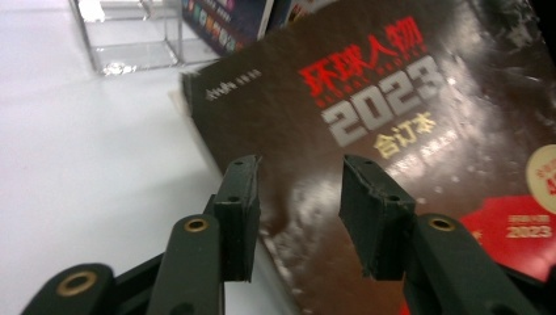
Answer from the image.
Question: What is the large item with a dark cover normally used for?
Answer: Reading

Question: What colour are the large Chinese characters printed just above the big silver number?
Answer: Red

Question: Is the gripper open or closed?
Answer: Open

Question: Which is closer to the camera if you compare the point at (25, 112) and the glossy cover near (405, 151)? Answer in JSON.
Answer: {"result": "glossy cover near (405, 151)"}

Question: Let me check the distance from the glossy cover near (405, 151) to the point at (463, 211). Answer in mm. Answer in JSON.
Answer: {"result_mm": 49}

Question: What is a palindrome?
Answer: A palindrome is a word or phrase that reads the same forwards and backwards.

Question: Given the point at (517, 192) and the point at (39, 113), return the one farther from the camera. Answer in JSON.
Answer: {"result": "point at (39, 113)"}

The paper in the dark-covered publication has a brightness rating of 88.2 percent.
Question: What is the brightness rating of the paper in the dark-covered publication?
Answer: 88.2 percent

